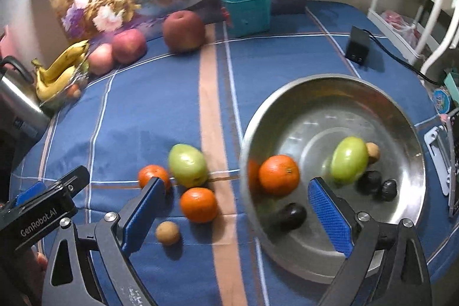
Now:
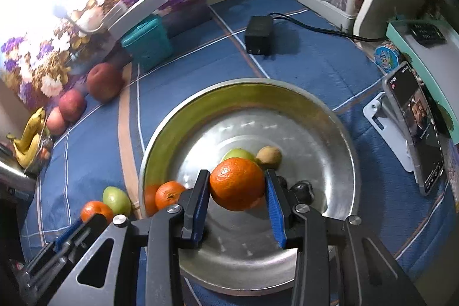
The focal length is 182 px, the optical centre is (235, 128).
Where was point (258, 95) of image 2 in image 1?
[363, 97]
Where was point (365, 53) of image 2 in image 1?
[427, 91]
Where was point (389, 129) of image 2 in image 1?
[438, 157]
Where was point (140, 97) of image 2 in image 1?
[232, 59]
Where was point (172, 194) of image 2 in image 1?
[289, 169]
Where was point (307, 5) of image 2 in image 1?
[383, 32]
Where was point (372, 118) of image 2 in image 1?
[430, 144]
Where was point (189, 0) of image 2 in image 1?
out of view
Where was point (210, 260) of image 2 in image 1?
[300, 248]
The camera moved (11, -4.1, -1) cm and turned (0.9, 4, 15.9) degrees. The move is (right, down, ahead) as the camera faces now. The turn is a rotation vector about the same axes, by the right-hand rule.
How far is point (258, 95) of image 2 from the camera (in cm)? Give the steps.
In image 1: (363, 97)
Lens distortion: too large to triangulate
Depth by eye ≈ 21.4 cm
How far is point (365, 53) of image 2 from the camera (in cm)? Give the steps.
In image 1: (427, 91)
Lens distortion: too large to triangulate
Depth by eye ≈ 23.8 cm
